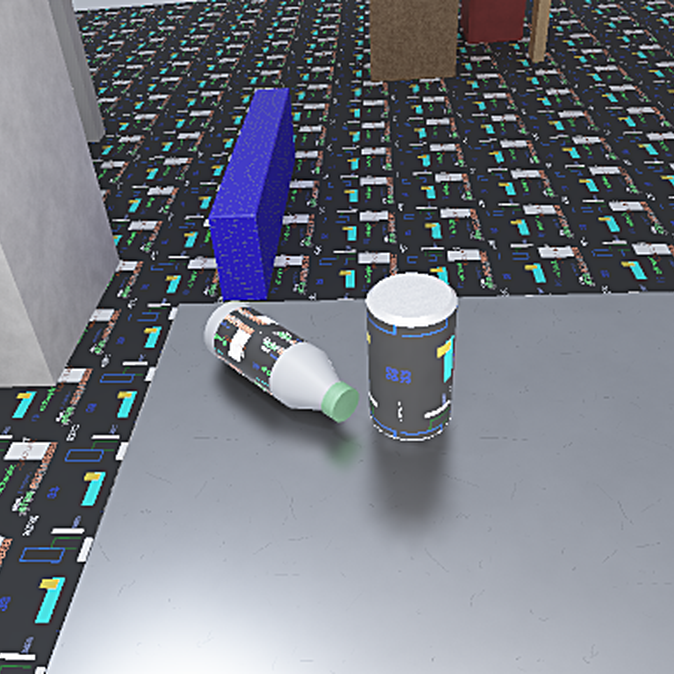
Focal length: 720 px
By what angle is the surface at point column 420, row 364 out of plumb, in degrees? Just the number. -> 0
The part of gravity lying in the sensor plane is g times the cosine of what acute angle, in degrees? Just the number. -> 38
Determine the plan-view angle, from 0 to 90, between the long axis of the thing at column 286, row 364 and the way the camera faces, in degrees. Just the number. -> 42
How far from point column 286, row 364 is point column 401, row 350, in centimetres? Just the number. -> 10.9
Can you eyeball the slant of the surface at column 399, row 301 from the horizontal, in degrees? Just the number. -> 0
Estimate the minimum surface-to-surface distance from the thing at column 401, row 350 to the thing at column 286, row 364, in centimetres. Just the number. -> 0.9
